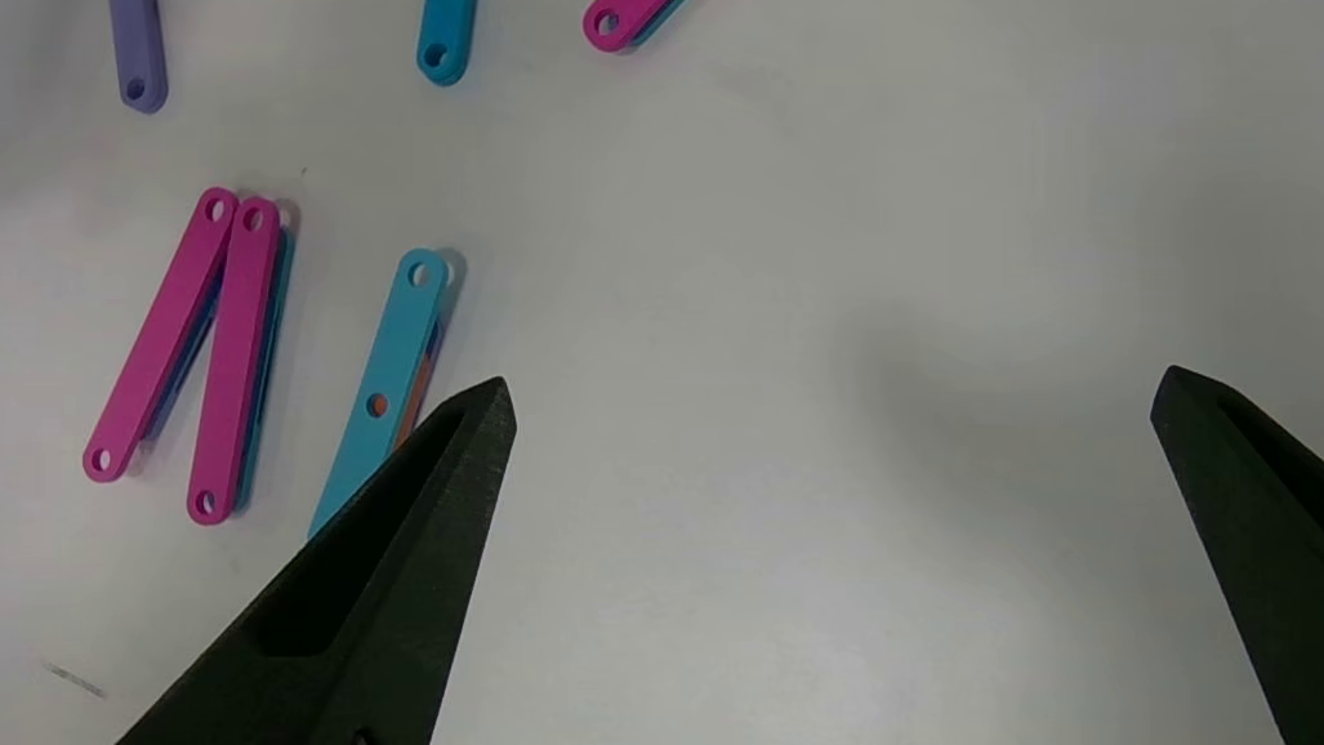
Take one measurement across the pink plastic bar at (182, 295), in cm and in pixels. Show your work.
Real size ~ 13.0 cm
Edges: (98, 481), (230, 192)
Size in the image = sqrt((230 - 98)**2 + (481 - 192)**2) = 318 px
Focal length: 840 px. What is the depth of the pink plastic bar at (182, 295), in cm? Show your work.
Depth = focal length * real size / size in the image = 840 * 13.0 / 318 = 34.3 cm
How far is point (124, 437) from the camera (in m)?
0.336
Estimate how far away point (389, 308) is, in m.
0.306
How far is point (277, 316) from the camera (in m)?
0.334
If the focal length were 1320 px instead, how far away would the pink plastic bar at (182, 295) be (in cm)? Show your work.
Depth = focal length * real size / size in the image = 1320 * 13.0 / 318 = 54.0 cm
